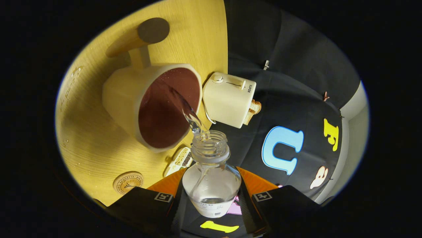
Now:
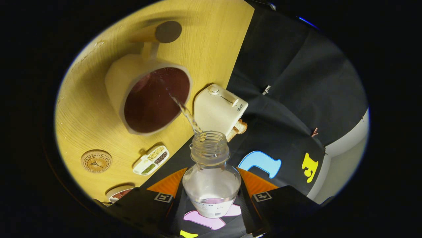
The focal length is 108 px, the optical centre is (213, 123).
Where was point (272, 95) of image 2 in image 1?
[273, 68]
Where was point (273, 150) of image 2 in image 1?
[292, 123]
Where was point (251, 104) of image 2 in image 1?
[258, 82]
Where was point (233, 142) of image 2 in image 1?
[252, 124]
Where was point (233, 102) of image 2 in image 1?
[241, 84]
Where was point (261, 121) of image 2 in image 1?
[272, 97]
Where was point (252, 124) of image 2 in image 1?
[264, 101]
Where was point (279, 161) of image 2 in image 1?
[300, 132]
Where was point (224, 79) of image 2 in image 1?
[222, 65]
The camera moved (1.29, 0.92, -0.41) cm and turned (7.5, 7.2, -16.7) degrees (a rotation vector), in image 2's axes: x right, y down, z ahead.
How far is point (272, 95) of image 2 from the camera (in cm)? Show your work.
Match in image 1: (273, 68)
Lens distortion: too large to triangulate
Depth ~ 85.3 cm
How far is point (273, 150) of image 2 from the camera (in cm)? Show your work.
Match in image 1: (292, 123)
Lens distortion: too large to triangulate
Depth ~ 64.5 cm
